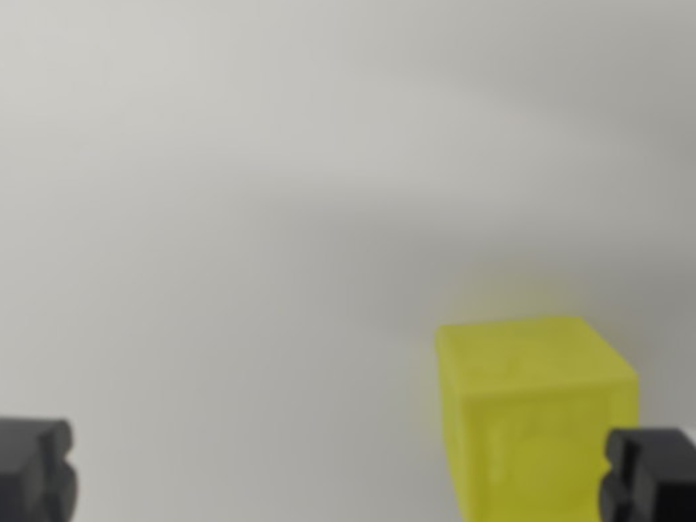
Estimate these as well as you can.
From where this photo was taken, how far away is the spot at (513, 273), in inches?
9.7in.
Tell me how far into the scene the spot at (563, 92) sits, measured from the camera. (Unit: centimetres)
22.9cm.
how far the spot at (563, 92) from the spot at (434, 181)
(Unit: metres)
0.052m.
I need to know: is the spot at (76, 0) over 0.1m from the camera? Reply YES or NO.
YES.
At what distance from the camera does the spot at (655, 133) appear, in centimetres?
23.3cm.
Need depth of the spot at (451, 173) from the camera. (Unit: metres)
0.237m.
